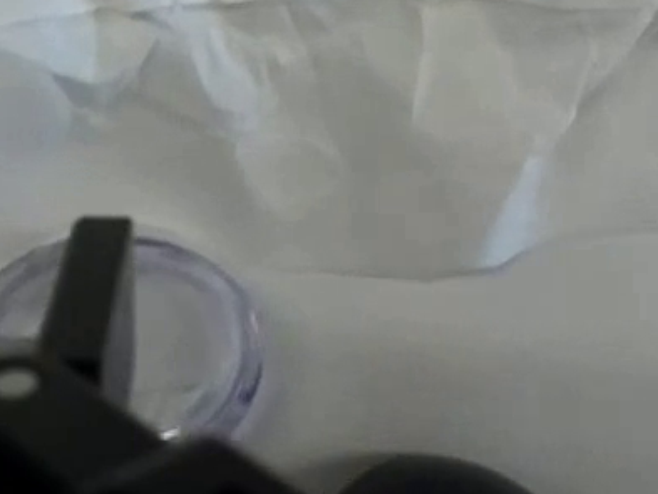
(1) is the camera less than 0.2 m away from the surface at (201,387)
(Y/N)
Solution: N
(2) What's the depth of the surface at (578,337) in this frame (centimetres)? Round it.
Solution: 36 cm
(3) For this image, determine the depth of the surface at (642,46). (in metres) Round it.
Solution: 0.31 m
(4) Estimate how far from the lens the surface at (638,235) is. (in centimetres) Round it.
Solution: 34 cm
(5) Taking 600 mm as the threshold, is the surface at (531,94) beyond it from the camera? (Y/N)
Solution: N
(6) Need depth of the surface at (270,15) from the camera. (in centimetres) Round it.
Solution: 28 cm
